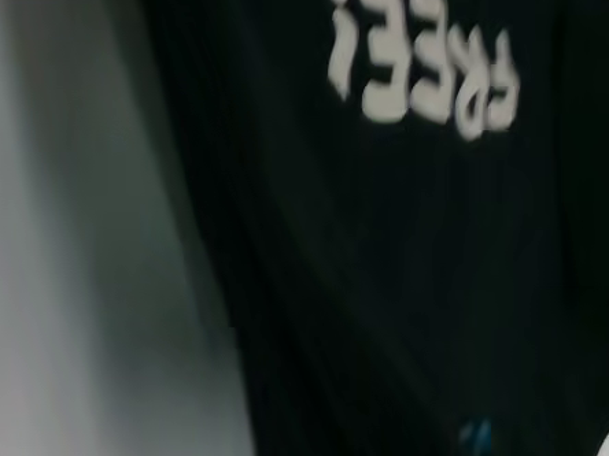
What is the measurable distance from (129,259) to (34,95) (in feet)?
0.151

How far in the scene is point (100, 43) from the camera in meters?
0.198

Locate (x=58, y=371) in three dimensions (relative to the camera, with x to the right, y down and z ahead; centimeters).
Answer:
(-5.5, 3.2, 18.4)

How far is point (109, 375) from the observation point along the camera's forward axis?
0.197 metres

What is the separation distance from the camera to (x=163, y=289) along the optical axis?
0.698 feet

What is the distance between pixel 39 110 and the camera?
0.182m

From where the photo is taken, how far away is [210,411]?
0.226 meters

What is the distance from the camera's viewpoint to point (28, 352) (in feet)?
0.583

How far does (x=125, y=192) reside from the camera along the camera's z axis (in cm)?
20.3

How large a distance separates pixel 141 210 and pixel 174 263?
1.8 centimetres

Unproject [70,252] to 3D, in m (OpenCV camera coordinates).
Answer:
(-0.053, 0.006, 0.188)

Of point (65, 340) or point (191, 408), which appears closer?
point (65, 340)

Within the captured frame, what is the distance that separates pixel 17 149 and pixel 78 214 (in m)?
0.022

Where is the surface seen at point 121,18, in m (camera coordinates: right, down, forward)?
(-0.045, -0.052, 0.204)

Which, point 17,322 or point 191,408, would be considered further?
point 191,408

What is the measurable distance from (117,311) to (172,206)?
33 mm

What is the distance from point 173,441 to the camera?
0.701 ft

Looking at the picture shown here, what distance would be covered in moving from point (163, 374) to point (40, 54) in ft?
0.277

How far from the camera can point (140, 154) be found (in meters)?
0.208

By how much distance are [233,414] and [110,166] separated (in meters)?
0.080
